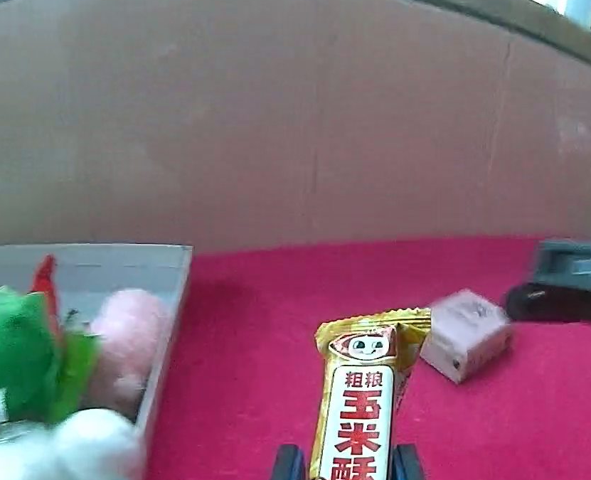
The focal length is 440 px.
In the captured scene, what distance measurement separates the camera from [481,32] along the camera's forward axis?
1.288 feet

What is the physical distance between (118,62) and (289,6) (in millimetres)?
145

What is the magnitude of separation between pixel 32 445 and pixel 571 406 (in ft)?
1.035

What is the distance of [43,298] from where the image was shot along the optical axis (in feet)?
0.572

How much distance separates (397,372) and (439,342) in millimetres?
165

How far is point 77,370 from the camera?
170mm

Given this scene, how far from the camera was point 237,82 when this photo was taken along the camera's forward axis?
1.165ft

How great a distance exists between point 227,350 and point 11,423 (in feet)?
0.509

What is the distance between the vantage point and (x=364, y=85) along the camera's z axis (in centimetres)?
38.7

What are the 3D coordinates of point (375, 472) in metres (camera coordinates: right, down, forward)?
(0.018, 0.055, 0.092)

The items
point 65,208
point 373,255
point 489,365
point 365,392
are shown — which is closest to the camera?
point 365,392

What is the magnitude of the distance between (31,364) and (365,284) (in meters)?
0.274

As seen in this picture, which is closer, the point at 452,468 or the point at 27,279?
the point at 452,468

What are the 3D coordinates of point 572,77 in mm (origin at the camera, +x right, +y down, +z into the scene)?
(327, -224, 442)

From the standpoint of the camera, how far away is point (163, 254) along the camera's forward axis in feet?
1.055

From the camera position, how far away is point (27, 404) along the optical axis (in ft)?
0.497

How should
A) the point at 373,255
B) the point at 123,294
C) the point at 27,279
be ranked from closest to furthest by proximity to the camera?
the point at 123,294, the point at 27,279, the point at 373,255

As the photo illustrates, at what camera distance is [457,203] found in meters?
0.469

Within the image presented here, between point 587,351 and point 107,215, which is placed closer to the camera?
point 587,351

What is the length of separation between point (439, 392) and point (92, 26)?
376 millimetres

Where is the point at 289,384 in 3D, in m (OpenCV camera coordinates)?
(-0.004, 0.086, 0.254)

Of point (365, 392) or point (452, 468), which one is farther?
point (452, 468)

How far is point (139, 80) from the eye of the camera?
329 millimetres
